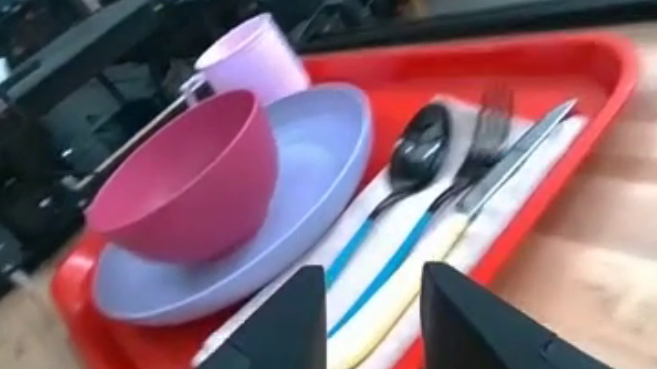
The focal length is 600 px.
Q1. What is the forward (approach-axis) distance from the jaw tips to the fork at (495, 114)? No need to be exact. Use a full sentence.
A1. The remaining forward travel before the fingers are even with the fork at (495, 114) is 26 centimetres.

Q2. from the fingertips, is the teal handle at (402, 254) under 11 centimetres away
(Y/N)
A2. N.

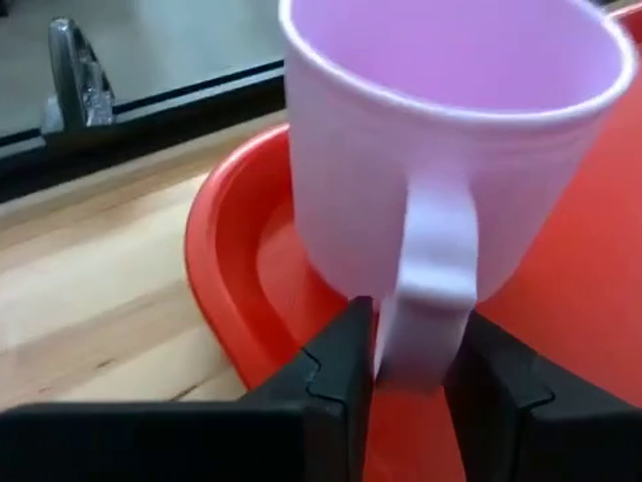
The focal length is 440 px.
Q3. What is the forward (approach-axis) distance from the jaw tips to the mug? No need to be exact. Use a full sentence.
A3. The remaining forward travel before the fingers are even with the mug is 6 centimetres.

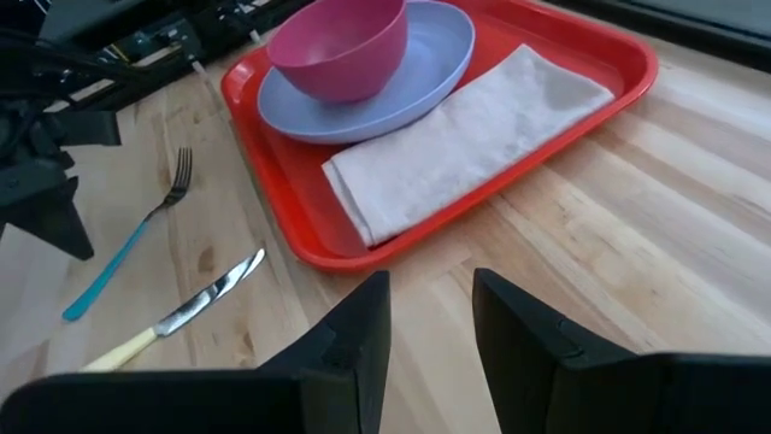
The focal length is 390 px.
Q4. What is the forward (approach-axis) distance from the jaw tips to the fork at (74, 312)? No need to be exact. Use a full sentence.
A4. The remaining forward travel before the fingers are even with the fork is 21 centimetres.

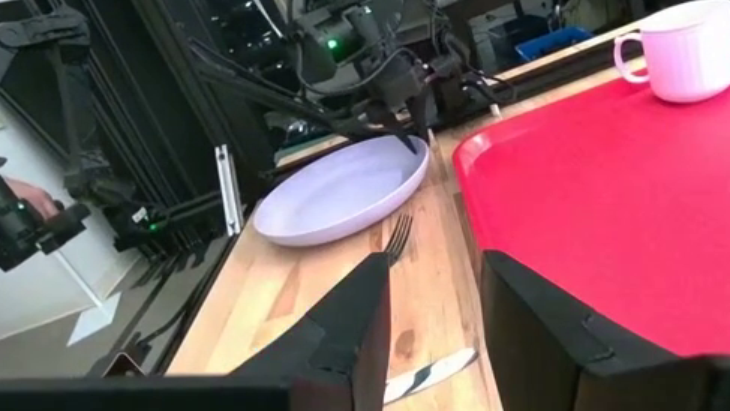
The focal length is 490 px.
Q5. What is the forward (approach-axis) distance from the jaw tips to the fork? No need to be exact. Use a full sentence.
A5. The remaining forward travel before the fingers are even with the fork is 39 centimetres.

